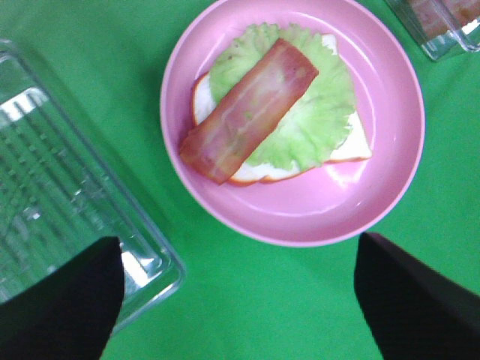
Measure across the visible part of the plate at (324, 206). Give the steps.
Physical size ≈ 20.9 cm
Edges: (161, 123), (424, 123)
Apparent size = 424 − 161 = 263 px
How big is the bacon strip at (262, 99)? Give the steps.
Physical size ≈ 12.1 cm
Edges: (195, 169), (304, 56)
Apparent size = √((304 − 195)² + (169 − 56)²) = 157 px
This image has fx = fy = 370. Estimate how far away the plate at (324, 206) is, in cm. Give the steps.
Distance = focal length × physical size ÷ apparent size = 370 × 20.9 ÷ 263 = 29.4 cm
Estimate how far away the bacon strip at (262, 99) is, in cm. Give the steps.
Distance = focal length × physical size ÷ apparent size = 370 × 12.1 ÷ 157 = 28.5 cm
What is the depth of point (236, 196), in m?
0.294
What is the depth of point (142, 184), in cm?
29.0
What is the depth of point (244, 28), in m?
0.300
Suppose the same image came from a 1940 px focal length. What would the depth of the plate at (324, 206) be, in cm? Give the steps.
Distance = focal length × physical size ÷ apparent size = 1940 × 20.9 ÷ 263 = 154.2 cm
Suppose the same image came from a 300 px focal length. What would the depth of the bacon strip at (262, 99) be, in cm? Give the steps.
Distance = focal length × physical size ÷ apparent size = 300 × 12.1 ÷ 157 = 23.1 cm
